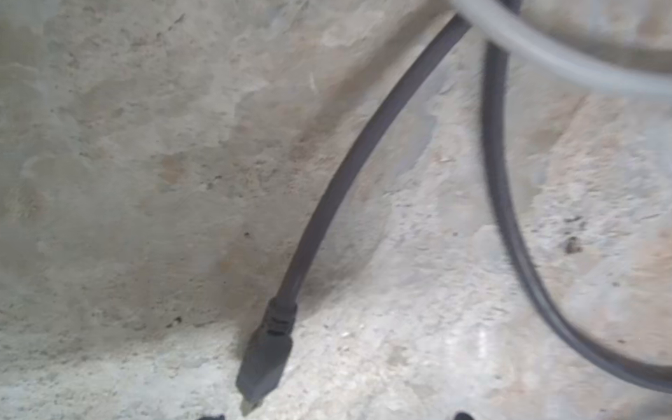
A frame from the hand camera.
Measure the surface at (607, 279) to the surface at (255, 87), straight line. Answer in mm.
roughly 114 mm
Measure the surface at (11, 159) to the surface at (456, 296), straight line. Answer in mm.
roughly 114 mm
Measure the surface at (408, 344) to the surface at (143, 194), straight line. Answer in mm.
roughly 79 mm
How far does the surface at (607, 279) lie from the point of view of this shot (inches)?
That's 5.5 in.
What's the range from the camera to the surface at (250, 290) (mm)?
Close to 121 mm.
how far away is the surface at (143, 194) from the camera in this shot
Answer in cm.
Around 11.1 cm.
